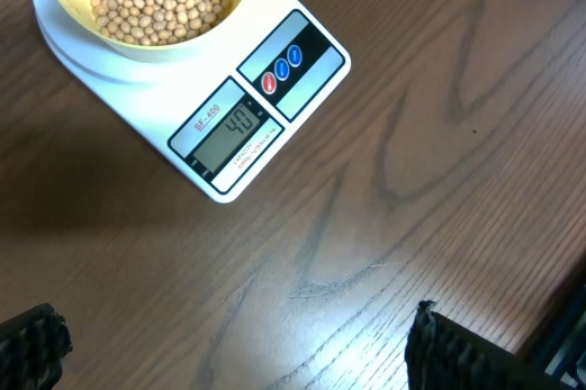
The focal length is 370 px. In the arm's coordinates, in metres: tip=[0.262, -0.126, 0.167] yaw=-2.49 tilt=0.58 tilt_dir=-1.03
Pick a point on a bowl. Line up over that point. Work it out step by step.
Bowl: at (147, 27)
Going straight down, the gripper lands at: (221, 277)
Offset right in the picture ≈ -0.050 m
Offset up in the picture ≈ 0.157 m
Picture right, in the arm's axes = (cos(yaw), sin(yaw)) = (cos(-2.49), sin(-2.49)) = (-0.795, -0.606)
Picture up, in the arm's axes = (-sin(yaw), cos(yaw)) = (0.606, -0.795)
Move = offset right * picture right + offset up * picture up = -0.050 * (-0.795, -0.606) + 0.157 * (0.606, -0.795) = (0.135, -0.095) m
Target = tip + move = (0.262, -0.126) + (0.135, -0.095) = (0.397, -0.221) m
Length of the move = sqrt(0.135^2 + (-0.095)^2) = 0.165 m
Lined up already (within 0.02 m)? 0.165 >= 0.02, so no
